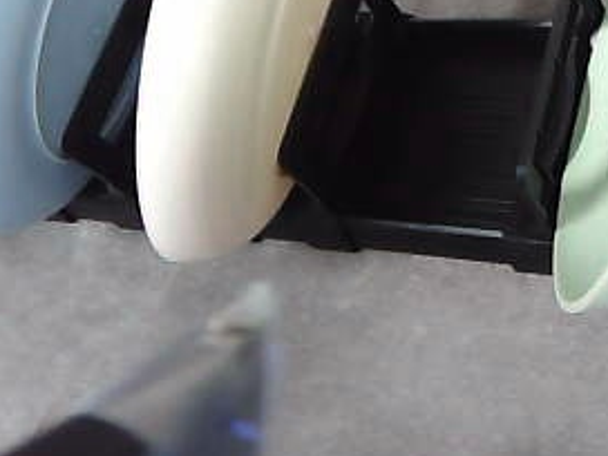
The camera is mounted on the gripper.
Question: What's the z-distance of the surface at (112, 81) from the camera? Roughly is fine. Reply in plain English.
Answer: From the look of it, the surface at (112, 81) is 467 millimeters from the camera.

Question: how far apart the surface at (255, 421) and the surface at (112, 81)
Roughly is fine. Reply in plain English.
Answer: The distance of the surface at (255, 421) from the surface at (112, 81) is about 360 millimeters.

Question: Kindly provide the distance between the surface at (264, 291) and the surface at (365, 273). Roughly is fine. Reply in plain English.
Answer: The distance of the surface at (264, 291) from the surface at (365, 273) is about 50 millimeters.

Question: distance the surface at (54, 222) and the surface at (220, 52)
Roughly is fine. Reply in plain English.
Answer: The real-world distance between the surface at (54, 222) and the surface at (220, 52) is approximately 261 millimeters.

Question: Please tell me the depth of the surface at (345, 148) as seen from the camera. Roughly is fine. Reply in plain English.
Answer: In this image, the depth of the surface at (345, 148) is roughly 435 millimeters.

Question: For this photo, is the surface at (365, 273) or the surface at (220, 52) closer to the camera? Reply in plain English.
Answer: Depth-wise, of the surface at (365, 273) and the surface at (220, 52), the nearer is the surface at (220, 52).

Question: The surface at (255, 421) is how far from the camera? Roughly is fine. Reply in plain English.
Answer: In this image, the depth of the surface at (255, 421) is roughly 127 millimeters.

